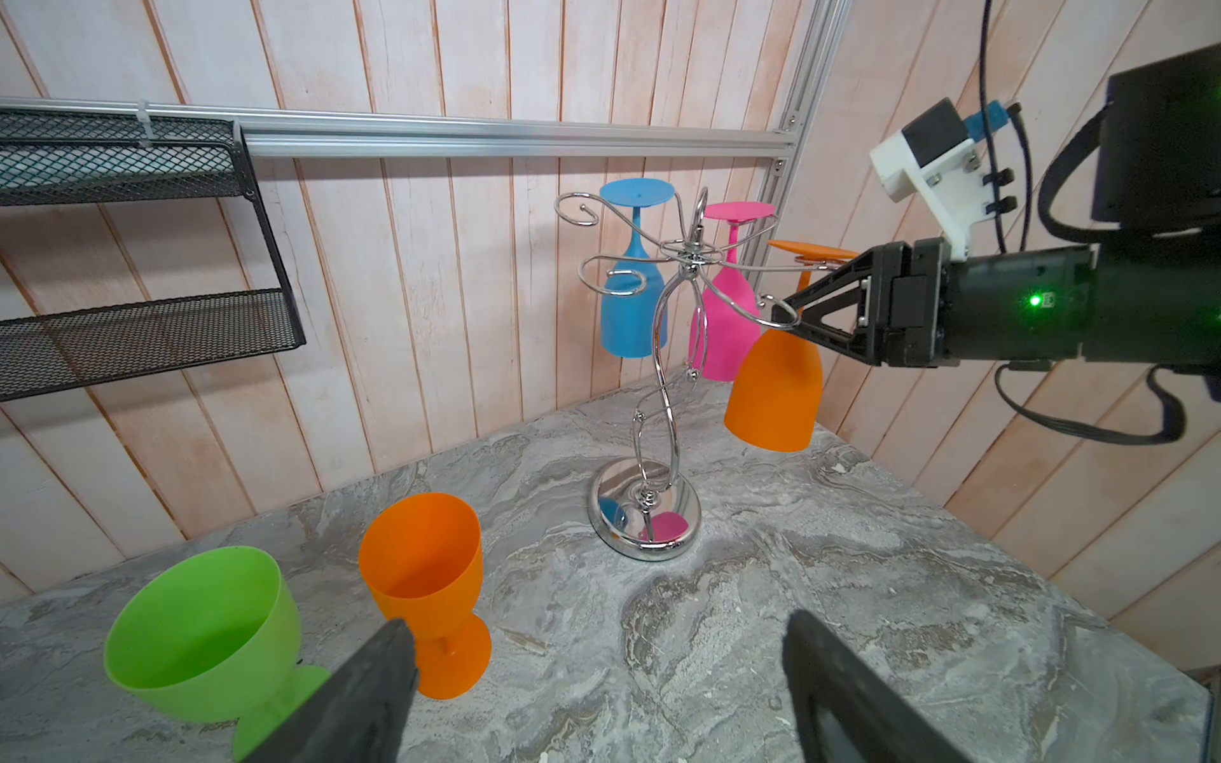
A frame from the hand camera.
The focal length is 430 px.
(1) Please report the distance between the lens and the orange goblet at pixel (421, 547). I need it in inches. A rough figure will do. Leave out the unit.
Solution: 14
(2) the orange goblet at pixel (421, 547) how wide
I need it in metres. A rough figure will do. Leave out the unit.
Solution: 0.07
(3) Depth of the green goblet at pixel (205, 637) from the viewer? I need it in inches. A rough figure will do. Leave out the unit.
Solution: 12
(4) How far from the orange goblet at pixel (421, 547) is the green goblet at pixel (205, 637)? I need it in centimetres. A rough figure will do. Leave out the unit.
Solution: 15
